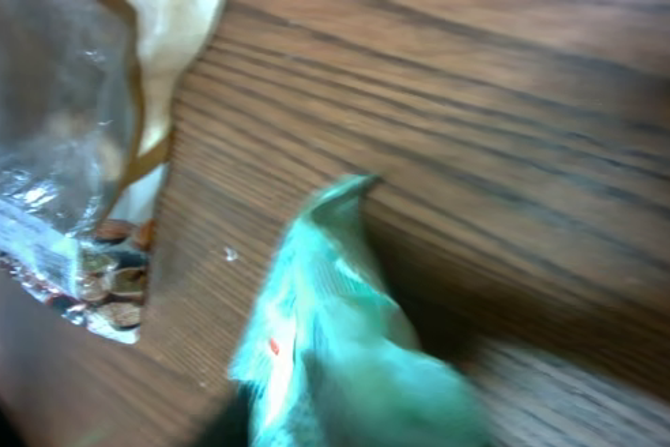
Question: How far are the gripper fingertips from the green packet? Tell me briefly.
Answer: About 23 millimetres from the green packet.

